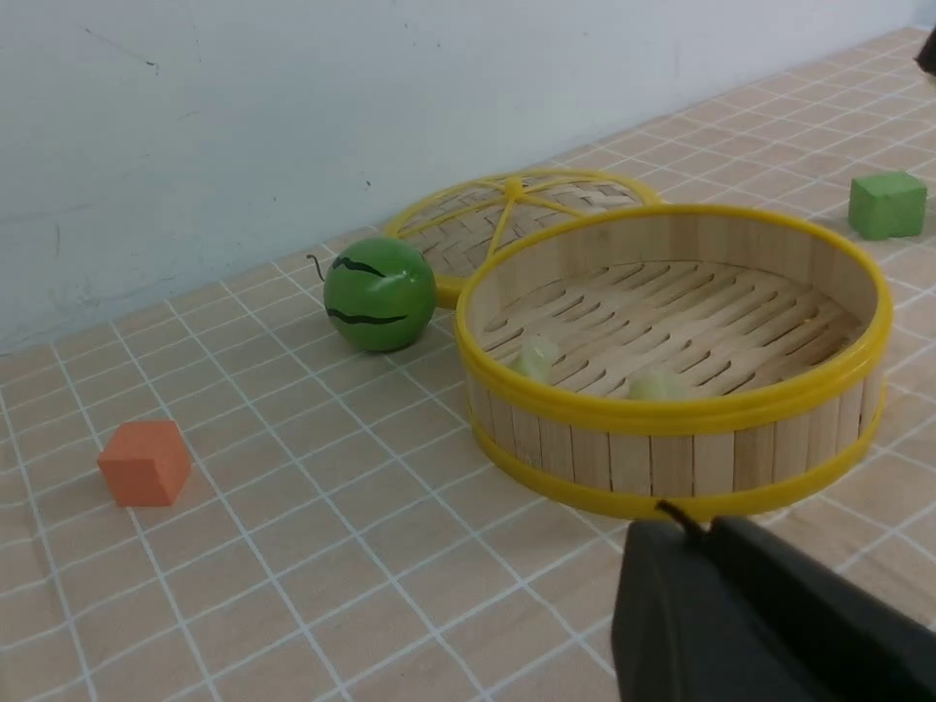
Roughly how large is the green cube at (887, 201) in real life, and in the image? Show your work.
Actual size ≈ 4.3 cm
Opposite edges: (887, 173), (887, 237)
Apparent size = 237 - 173 = 64 px
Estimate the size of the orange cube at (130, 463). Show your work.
Actual size ≈ 5.3 cm
Opposite edges: (97, 463), (190, 463)
Apparent size = 190 - 97 = 93 px
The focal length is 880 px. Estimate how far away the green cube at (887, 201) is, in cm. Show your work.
Depth = focal length · actual size / apparent size = 880 · 4.3 / 64 = 59.1 cm
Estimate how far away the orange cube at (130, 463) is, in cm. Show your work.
Depth = focal length · actual size / apparent size = 880 · 5.3 / 93 = 50.2 cm
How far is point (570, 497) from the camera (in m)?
0.439
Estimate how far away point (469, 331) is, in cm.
48.8
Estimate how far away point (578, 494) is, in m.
0.435
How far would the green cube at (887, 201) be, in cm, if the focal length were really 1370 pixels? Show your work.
Depth = focal length · actual size / apparent size = 1370 · 4.3 / 64 = 92.0 cm
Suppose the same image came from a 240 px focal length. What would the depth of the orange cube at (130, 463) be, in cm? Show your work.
Depth = focal length · actual size / apparent size = 240 · 5.3 / 93 = 13.7 cm
